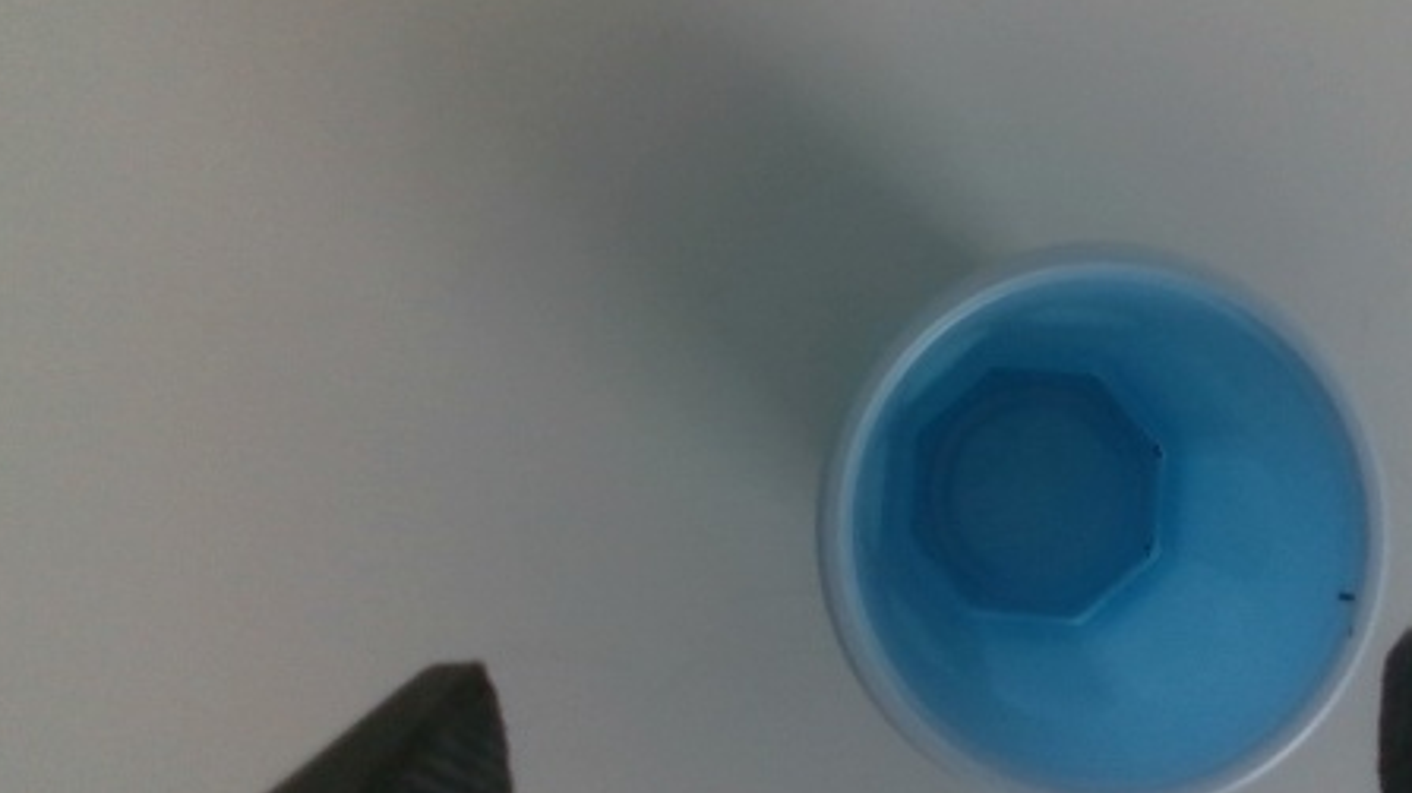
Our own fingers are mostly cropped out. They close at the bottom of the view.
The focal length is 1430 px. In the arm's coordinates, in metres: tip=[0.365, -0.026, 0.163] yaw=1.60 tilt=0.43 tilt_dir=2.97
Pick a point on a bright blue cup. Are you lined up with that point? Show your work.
Bright blue cup: pixel (1107, 535)
Spot straight below the gripper: (871, 608)
Error right in the picture ~ 0.043 m
Error up in the picture ~ 0.012 m
Picture right, in the arm's axes = (cos(yaw), sin(yaw)) = (cos(1.60), sin(1.60)) = (-0.029, 1.000)
Picture up, in the arm's axes = (-sin(yaw), cos(yaw)) = (-1.000, -0.029)
Move = error right * picture right + error up * picture up = 0.043 * (-0.029, 1.000) + 0.012 * (-1.000, -0.029) = (-0.013, 0.043) m
New position = tip + move = (0.365, -0.026) + (-0.013, 0.043) = (0.352, 0.017) m
Distance to move = sqrt((-0.013)**2 + 0.043**2) = 0.045 m
Lined up (within 0.02 m)? 0.045 >= 0.02, so no
